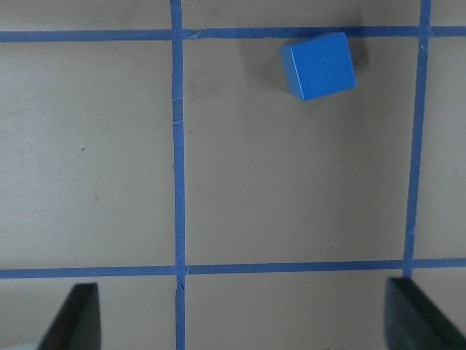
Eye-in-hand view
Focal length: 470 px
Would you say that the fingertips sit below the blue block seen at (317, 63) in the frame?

Yes.

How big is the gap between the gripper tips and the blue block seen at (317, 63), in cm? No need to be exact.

28 centimetres, roughly.

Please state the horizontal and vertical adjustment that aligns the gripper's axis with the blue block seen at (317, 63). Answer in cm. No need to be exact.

The gripper should go 9 centimetres to the right and 8 centimetres up.

